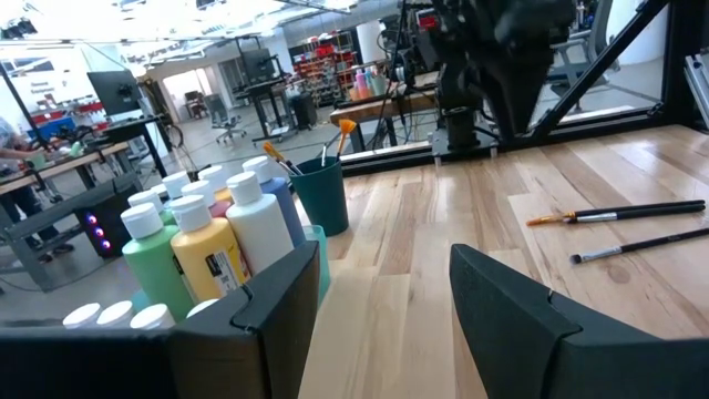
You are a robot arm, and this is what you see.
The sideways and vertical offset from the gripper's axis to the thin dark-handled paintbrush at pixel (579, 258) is 19.2cm right and 10.3cm down.
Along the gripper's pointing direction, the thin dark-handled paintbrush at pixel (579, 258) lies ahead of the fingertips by 19.1cm.
